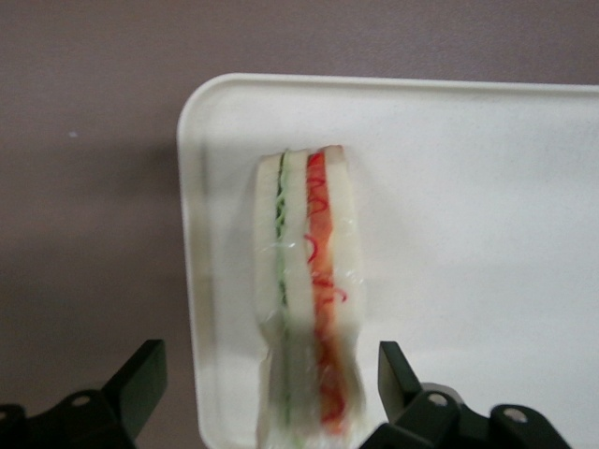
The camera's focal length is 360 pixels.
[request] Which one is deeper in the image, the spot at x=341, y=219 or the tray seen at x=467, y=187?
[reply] tray seen at x=467, y=187
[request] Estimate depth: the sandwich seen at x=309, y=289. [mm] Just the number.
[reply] 154
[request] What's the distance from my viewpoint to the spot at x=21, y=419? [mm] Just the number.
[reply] 102
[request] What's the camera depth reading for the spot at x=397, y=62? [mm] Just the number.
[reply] 196
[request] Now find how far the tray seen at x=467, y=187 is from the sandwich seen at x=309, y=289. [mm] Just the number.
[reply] 125
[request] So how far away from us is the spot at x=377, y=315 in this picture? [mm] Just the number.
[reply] 241
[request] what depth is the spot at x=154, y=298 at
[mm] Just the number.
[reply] 243
